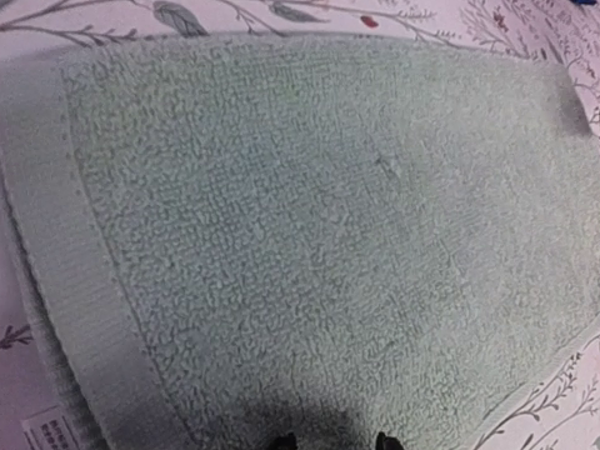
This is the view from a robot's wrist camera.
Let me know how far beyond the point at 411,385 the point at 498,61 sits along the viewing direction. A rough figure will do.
8 centimeters
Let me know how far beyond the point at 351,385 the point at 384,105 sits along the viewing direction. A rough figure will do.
3 centimeters
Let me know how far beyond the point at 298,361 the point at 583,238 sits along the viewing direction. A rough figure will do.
9 centimeters
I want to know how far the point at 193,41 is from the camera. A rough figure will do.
11 centimeters
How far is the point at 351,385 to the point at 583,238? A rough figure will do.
16 centimeters
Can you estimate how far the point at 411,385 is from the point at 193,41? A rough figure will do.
12 centimeters
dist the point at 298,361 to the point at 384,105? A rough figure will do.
9 centimeters
